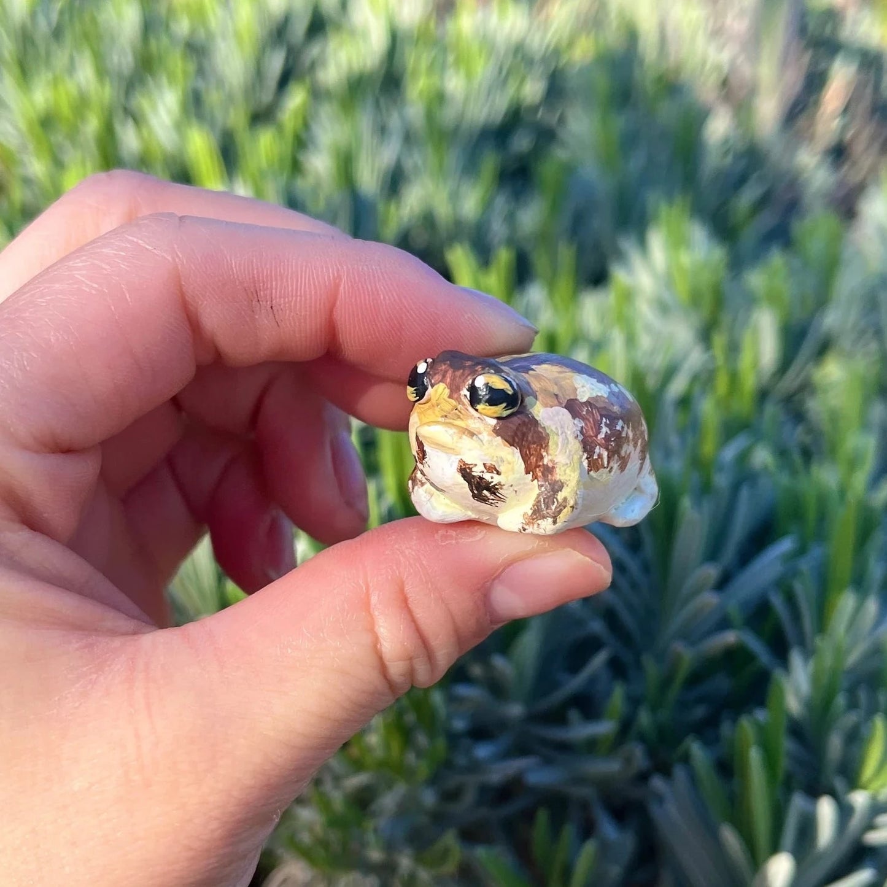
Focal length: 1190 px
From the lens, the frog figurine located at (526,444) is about 171 mm away.
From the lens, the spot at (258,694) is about 168 mm away.
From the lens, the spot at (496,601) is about 185 mm away.
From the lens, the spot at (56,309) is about 192 mm away.
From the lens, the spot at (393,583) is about 176 mm away.
